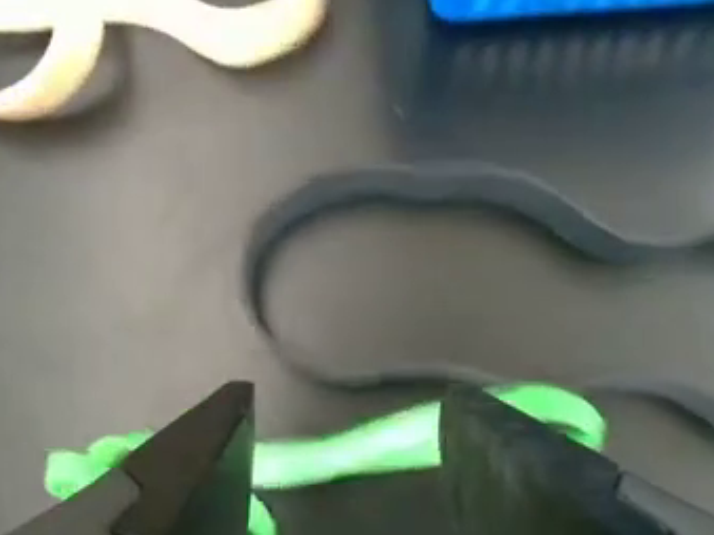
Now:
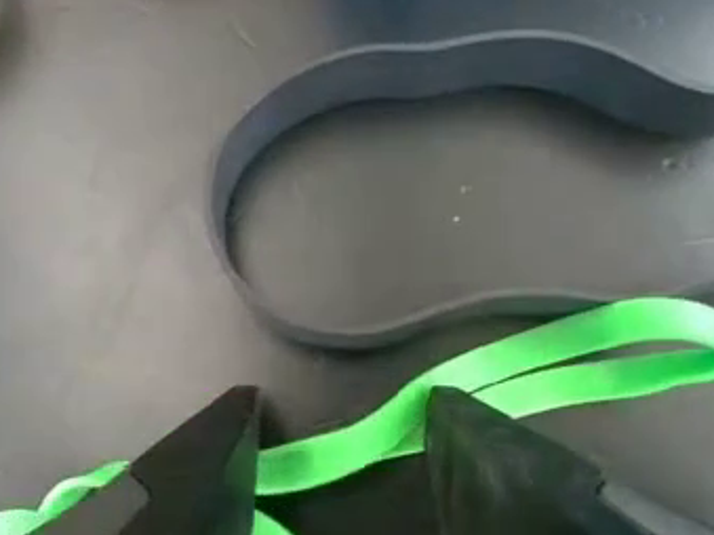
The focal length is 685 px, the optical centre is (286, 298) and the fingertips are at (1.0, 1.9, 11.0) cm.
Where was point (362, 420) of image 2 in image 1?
[335, 439]
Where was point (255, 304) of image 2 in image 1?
[266, 338]
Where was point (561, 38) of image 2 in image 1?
[530, 182]
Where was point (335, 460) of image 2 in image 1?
[312, 467]
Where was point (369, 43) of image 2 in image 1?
[386, 161]
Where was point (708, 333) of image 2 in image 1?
[582, 420]
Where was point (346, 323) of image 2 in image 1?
[332, 363]
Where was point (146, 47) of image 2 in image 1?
[221, 129]
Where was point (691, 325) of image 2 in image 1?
[570, 412]
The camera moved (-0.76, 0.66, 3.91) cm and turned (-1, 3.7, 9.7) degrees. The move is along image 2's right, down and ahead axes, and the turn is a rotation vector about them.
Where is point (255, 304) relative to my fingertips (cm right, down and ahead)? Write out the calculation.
In image 1: (266, 338)
Lens distortion: small
Corrected for the turn = (266, 338) rotated by (1, -3.7, -9.7) degrees = (228, 333)
Shift in y = 333 - 304 = 29 px
Pixels from centre = 333 - 298 = 35 px
Depth = (focal length * move down - pixels from centre * move ahead) / shift = (685 * 0.66 - 35 * 3.91) / 29 = (452.1 - 136.85) / 29 = 315.25 / 29 = 10.9 cm
Right of the camera = (x - centre x) * depth / focal length = (255 - 286) * 10.9 / 685 = -0.5 cm
Down from the camera = (y - centre y) * depth / focal length = (304 - 298) * 10.9 / 685 = 0.1 cm
Offset = (right, down, depth) - fingertips = (-0.5, 0.1, 10.9) - (1.0, 1.9, 11.0) = (-1.5, -1.8, -0.1) cm
Between the fingers? maybe
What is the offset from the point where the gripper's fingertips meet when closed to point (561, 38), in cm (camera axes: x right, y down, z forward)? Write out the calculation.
In image 1: (530, 182)
Lens distortion: small
Corrected for the turn = (530, 182) rotated by (1, -3.7, -9.7) degrees = (459, 137)
Shift in x = 459 - 561 = -102 px
Pixels from centre = 459 - 286 = 173 px
Depth = (focal length * move right - pixels from centre * move ahead) / shift = (685 * (-0.76) - 173 * 3.91) / (-102) = (-520.6 - 676.43) / (-102) = -1197.03 / (-102) = 11.7 cm
Right of the camera = (x - centre x) * depth / focal length = (561 - 286) * 11.7 / 685 = 4.7 cm
Down from the camera = (y - centre y) * depth / focal length = (38 - 298) * 11.7 / 685 = -4.4 cm
Offset = (right, down, depth) - fingertips = (4.7, -4.4, 11.7) - (1.0, 1.9, 11.0) = (3.7, -6.3, 0.7) cm
Between the fingers? no
